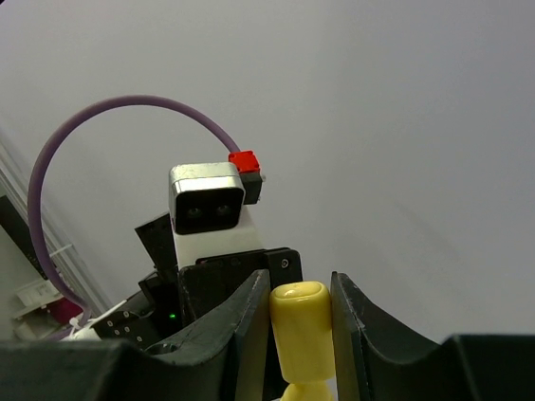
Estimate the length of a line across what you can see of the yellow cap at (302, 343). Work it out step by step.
Actual size: about 4.1 cm
Opposite edges: (299, 283), (305, 382)
Size in the image = sqrt((305 - 299)^2 + (382 - 283)^2) = 99 px
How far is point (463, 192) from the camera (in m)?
0.548
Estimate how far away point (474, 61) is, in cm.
49.1
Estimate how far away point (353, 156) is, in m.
0.556
